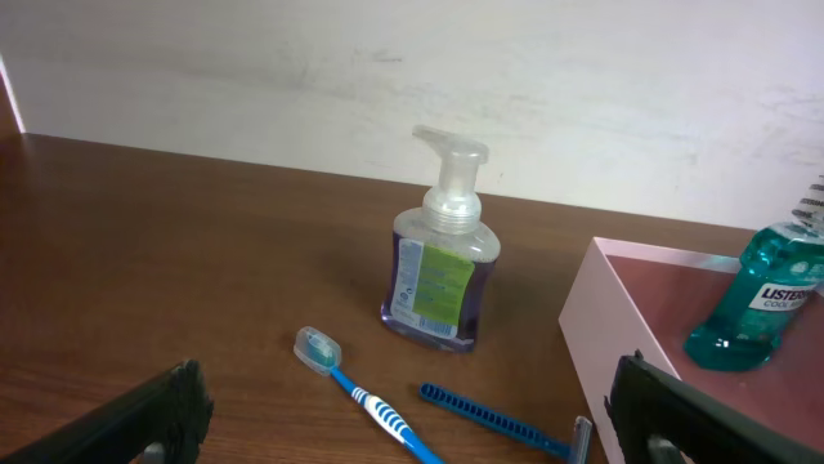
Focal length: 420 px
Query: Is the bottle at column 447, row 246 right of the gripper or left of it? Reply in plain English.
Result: Going by the photo, right.
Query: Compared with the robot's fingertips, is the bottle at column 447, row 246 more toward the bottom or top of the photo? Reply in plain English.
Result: The bottle at column 447, row 246 is nearer the top of the photo than the robot's fingertips.
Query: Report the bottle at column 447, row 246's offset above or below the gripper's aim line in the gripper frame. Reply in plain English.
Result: It's 0.064 m down.
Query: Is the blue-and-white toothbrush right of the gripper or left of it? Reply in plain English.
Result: Going by the photo, left.
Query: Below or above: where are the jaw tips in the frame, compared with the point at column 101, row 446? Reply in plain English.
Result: The jaw tips appear above the point at column 101, row 446 in the frame.
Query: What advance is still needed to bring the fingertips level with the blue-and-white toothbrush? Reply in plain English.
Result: 0.163 m from the fingertips.
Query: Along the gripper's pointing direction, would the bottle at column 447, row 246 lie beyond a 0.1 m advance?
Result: yes
